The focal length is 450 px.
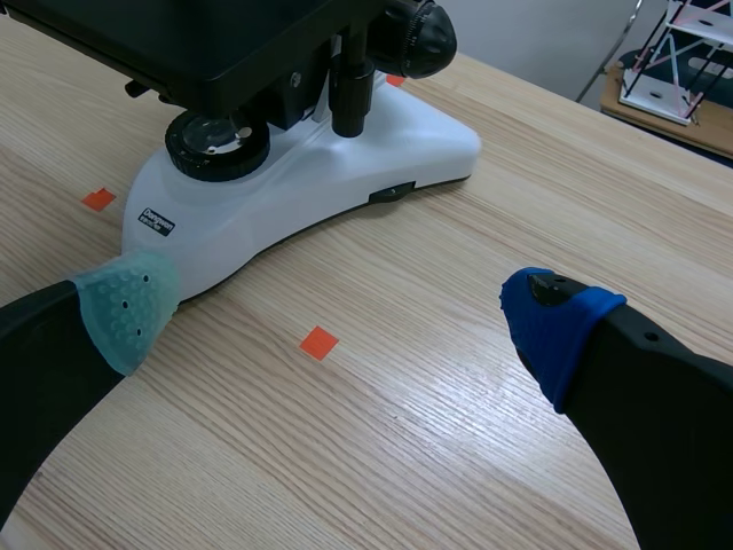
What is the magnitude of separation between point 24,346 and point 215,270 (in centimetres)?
22.6

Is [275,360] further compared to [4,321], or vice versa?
[275,360]

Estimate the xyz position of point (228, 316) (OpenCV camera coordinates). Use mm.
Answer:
(-102, 31, 313)

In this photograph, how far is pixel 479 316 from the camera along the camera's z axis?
13.08 inches

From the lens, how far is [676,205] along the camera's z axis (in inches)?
16.40

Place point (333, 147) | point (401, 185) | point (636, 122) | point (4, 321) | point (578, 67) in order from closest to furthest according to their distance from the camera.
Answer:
point (4, 321), point (333, 147), point (401, 185), point (636, 122), point (578, 67)

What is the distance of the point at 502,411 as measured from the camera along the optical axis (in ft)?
0.968

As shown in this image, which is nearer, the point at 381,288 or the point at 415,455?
the point at 415,455

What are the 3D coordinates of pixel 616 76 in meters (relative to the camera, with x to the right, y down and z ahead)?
(0.603, -0.488, 1.099)

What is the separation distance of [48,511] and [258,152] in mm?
234

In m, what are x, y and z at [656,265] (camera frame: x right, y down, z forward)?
(0.239, -0.006, 0.375)

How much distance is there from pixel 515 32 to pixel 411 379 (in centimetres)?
129.4

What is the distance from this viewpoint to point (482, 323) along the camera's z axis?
1.081ft

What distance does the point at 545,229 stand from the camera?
15.13 inches

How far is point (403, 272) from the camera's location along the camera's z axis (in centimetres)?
34.7

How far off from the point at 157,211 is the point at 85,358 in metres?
0.216

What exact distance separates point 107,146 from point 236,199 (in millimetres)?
191

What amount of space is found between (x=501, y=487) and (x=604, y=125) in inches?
15.32

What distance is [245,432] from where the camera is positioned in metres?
0.273

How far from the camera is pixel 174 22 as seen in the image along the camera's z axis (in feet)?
0.598

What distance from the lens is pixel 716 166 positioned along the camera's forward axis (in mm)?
453

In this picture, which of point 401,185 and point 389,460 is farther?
point 401,185

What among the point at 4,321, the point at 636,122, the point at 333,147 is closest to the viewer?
the point at 4,321
